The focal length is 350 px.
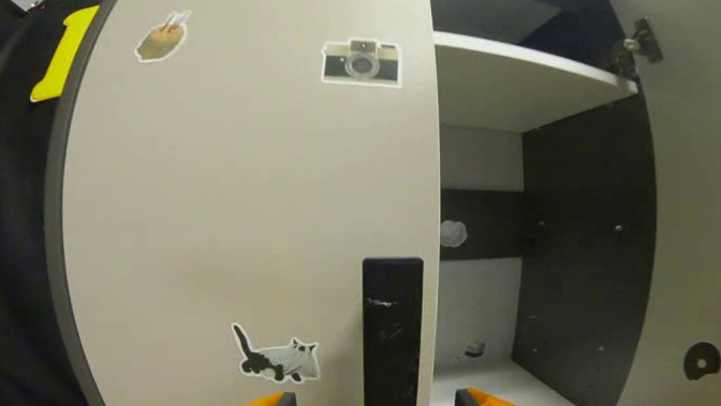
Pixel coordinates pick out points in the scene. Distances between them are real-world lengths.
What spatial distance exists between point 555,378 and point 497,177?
0.379m

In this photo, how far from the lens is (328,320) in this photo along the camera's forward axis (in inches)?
7.63

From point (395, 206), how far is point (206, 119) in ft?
0.432

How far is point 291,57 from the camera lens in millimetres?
202

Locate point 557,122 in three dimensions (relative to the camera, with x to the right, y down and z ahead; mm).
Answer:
(286, -140, 434)

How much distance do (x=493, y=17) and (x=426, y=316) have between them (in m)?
0.536

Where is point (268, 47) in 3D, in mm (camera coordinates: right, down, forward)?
(-60, -117, 201)

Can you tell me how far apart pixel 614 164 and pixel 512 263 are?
268 mm

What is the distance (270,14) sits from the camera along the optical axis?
0.203 m

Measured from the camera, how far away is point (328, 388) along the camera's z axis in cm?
19.2

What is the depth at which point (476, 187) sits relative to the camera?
1.755 feet

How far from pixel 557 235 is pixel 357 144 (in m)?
0.380

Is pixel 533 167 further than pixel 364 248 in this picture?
Yes

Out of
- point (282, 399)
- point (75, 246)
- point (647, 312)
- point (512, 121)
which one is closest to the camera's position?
point (282, 399)

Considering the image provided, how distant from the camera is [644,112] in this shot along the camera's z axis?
0.855 feet

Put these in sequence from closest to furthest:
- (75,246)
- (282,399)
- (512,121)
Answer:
(282,399) → (75,246) → (512,121)

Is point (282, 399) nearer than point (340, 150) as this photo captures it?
Yes

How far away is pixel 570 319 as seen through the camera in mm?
389

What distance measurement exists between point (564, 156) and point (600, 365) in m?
0.327

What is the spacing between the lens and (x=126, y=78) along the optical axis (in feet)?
0.610

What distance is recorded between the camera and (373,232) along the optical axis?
0.200 m

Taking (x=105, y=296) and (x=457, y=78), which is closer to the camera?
(x=105, y=296)

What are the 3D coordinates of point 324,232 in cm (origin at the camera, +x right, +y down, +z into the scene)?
(-2.1, 1.9, 19.7)
